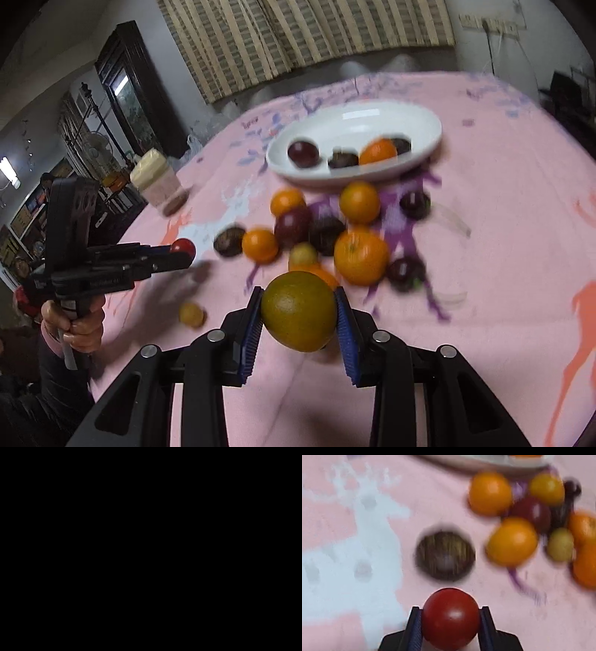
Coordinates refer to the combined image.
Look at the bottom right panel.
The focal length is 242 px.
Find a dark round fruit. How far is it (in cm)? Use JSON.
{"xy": [445, 556], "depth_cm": 15.7}
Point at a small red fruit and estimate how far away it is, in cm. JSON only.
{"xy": [451, 619], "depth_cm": 10.7}
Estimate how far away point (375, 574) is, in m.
0.16
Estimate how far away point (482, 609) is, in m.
0.12
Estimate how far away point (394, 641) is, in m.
0.10
